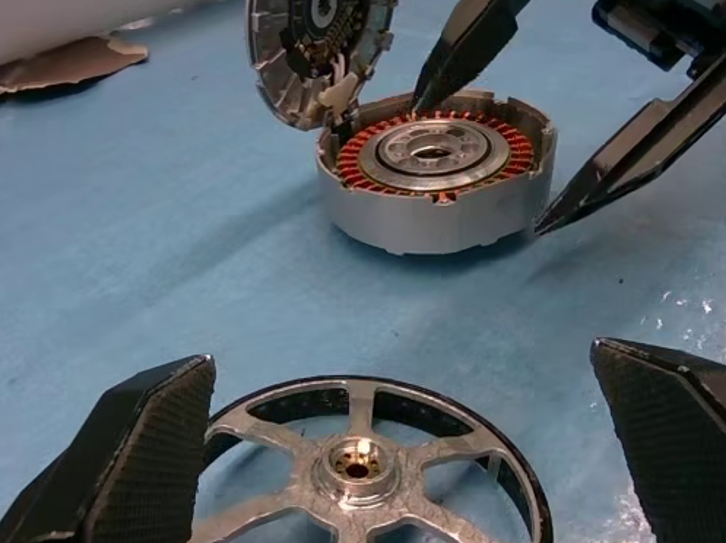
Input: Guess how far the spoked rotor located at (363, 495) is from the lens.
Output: Around 5.0 inches.
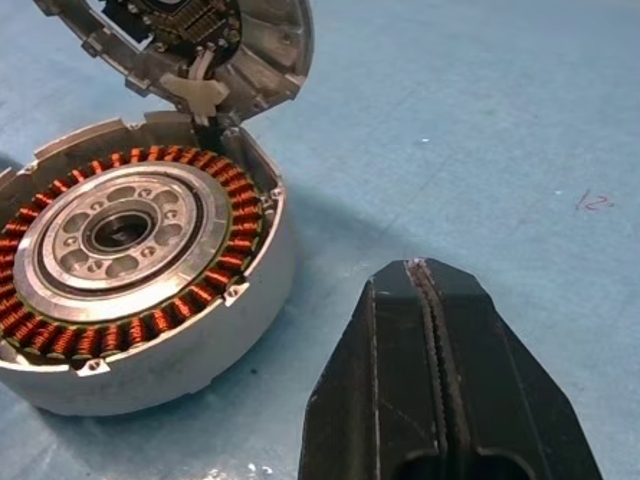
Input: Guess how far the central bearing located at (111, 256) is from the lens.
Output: Around 6.3 inches.
